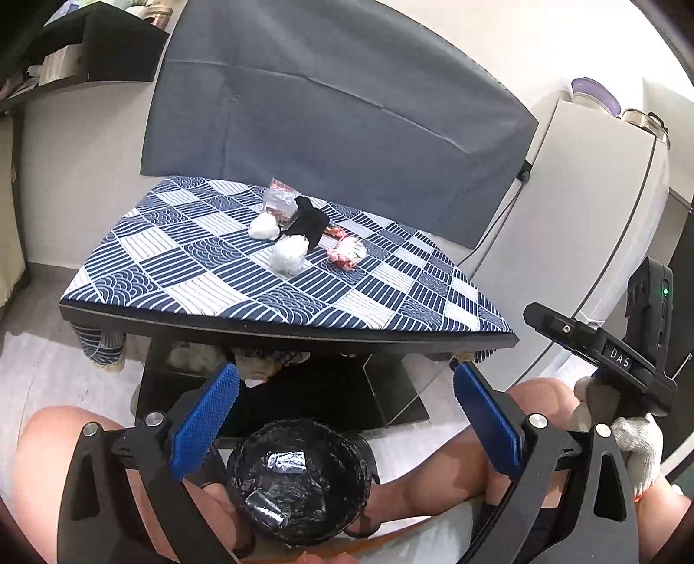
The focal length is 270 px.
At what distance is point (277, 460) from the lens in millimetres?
465

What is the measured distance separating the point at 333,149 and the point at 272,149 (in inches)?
6.07

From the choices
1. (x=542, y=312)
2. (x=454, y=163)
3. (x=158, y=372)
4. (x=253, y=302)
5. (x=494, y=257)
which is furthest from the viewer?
(x=494, y=257)

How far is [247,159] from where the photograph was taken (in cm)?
57.1

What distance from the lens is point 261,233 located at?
0.42m

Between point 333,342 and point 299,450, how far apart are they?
34.2 cm

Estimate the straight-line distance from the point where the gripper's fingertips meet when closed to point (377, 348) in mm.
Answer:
220

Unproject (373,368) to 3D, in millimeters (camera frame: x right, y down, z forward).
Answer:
(70, 215, 713)

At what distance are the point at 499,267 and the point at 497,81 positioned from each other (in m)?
0.70

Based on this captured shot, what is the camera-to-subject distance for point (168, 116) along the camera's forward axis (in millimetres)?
431

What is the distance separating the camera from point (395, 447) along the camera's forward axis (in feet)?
2.07

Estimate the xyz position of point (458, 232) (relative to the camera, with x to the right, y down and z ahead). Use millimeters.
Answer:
(400, -208, 900)

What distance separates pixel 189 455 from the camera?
6.1cm

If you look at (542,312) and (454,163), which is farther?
(454,163)

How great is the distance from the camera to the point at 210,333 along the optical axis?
0.25 m

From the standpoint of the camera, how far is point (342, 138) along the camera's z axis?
0.60 metres

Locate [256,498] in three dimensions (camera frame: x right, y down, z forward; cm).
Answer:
(-17.7, 40.1, 37.8)

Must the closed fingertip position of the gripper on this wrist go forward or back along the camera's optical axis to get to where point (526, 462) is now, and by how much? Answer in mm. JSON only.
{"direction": "back", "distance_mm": 79}

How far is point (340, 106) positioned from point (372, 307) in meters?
0.51

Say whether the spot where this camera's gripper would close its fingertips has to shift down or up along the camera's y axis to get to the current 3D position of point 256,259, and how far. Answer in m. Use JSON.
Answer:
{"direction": "up", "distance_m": 0.080}

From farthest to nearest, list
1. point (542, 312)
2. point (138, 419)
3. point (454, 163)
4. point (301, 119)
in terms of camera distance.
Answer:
point (454, 163) > point (301, 119) > point (138, 419) > point (542, 312)

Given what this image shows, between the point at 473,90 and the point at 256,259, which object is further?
the point at 473,90

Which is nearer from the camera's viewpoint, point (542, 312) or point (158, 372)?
point (542, 312)

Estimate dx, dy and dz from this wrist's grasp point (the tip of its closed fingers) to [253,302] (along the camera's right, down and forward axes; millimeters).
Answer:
(-108, -21, 164)

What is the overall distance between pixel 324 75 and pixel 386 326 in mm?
583

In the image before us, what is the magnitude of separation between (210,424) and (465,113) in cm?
88.4

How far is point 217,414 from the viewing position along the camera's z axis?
0.09 metres
